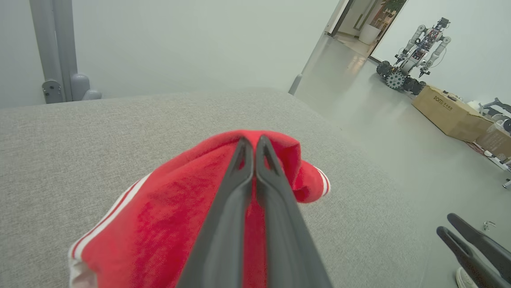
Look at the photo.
(1) Would getting the grey cushion at [55, 156] to the cardboard box at [458, 119] involve moving it closer to the camera or farther from the camera?
Solution: farther
(2) What horizontal direction, left or right, takes the grey cushion at [55, 156] to the cardboard box at [458, 119] in this picture?
Solution: right
(3) Is the cardboard box at [458, 119] less than 30 inches wide from edge to edge? (Y/N)
Solution: Y
